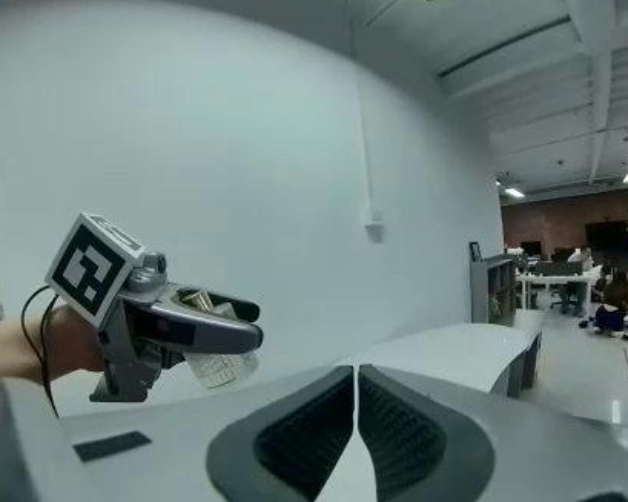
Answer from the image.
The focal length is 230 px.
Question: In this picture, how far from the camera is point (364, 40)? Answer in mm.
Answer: I'd say 1068 millimeters.

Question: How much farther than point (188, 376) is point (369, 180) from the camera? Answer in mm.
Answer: Around 380 millimeters, I think.

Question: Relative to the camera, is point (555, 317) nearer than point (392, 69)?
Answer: no

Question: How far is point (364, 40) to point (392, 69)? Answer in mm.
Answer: It's about 244 millimeters.

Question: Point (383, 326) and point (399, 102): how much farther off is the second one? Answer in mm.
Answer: Point (399, 102) is farther by 167 millimeters.

